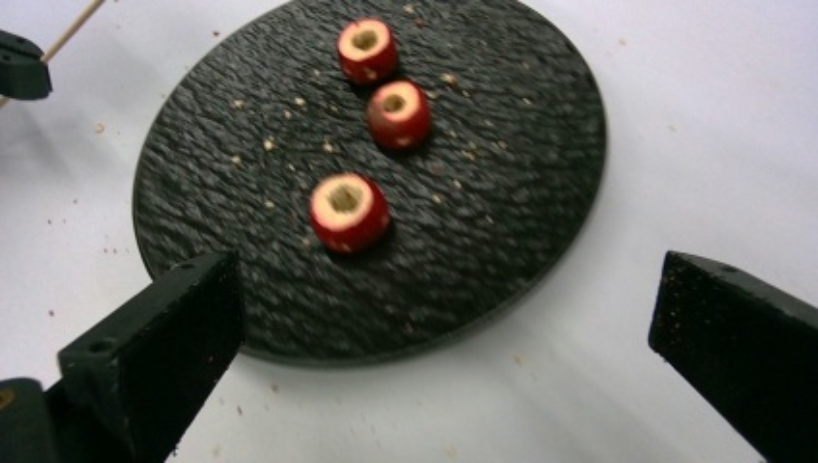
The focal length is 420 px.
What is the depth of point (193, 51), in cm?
26.6
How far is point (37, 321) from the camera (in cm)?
18.9
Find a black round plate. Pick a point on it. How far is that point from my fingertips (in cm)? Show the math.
Where the fingertips would meet: pixel (441, 255), depth ≈ 11.2 cm
Black round plate: pixel (489, 191), depth ≈ 17.0 cm
Ahead = object depth − fingertip depth = 17.0 − 11.2 = 5.8 cm
Right of the fingertips ≈ 2.4 cm
Down from the fingertips ≈ -2.2 cm
Distance = √(ahead² + right² + down²) = √(5.8² + 2.4² + (-2.2)²) = 6.7 cm
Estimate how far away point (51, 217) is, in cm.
21.8
